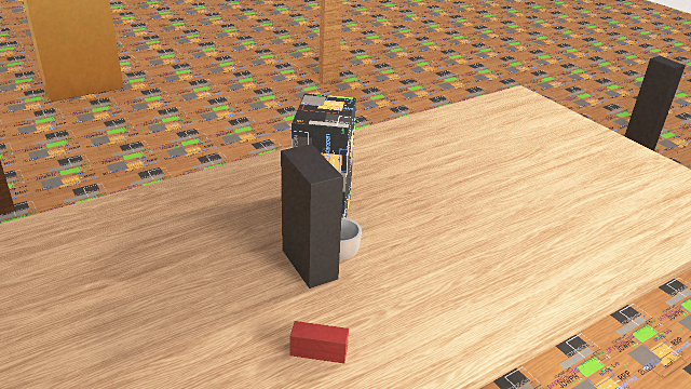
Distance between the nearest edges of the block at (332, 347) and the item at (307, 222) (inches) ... 4.2
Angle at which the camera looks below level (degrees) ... 34
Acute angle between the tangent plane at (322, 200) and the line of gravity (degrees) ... 0
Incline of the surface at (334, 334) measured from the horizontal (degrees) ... 0
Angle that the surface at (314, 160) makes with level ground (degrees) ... 0
